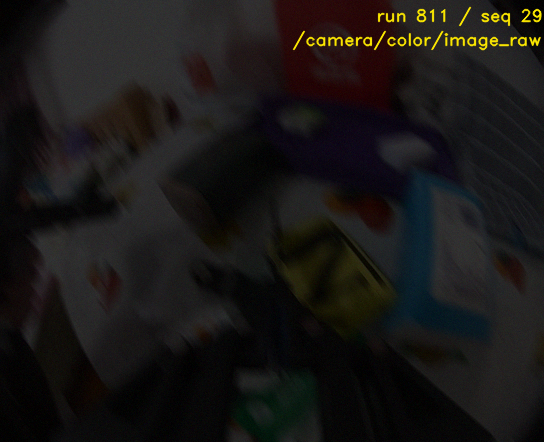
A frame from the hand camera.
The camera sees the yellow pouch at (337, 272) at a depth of 16.0 cm.
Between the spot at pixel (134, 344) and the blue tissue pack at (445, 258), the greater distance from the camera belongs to the spot at pixel (134, 344).
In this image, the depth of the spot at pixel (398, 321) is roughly 10.9 cm.
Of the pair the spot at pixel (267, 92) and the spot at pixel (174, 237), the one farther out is the spot at pixel (267, 92).
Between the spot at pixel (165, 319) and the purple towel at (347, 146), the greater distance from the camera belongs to the purple towel at (347, 146).
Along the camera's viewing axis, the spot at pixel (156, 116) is 69.7 cm out.
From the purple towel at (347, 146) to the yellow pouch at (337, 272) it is 22.1 cm.
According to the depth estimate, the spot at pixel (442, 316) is 9.5 cm from the camera.
